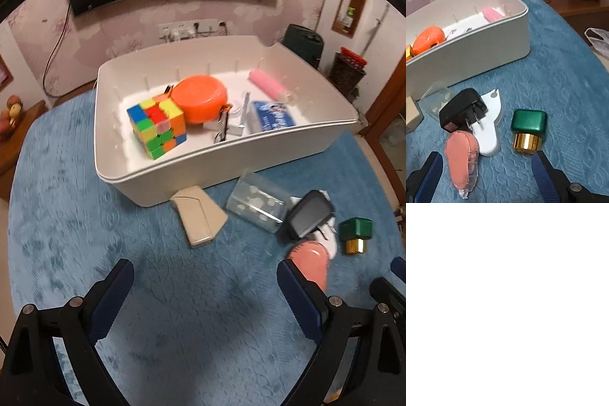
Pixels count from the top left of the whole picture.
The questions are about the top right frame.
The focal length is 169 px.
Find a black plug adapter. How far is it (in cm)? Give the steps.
Location: (462, 112)
Endpoints: (445, 131), (480, 96)
Size in pixels = √((480 - 445)² + (131 - 96)²) = 49 px
Actual size ≈ 6.1 cm
Depth = focal length · actual size / size in pixels = 169 · 6.1 / 49 = 21.0 cm
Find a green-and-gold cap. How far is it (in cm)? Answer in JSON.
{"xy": [528, 130], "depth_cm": 16.5}
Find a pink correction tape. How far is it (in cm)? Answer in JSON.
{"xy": [462, 160], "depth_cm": 17.9}
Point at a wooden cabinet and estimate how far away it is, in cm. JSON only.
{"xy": [580, 7], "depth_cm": 78.3}
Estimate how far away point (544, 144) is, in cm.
18.5
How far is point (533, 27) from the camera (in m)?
0.301
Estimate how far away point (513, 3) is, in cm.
24.1
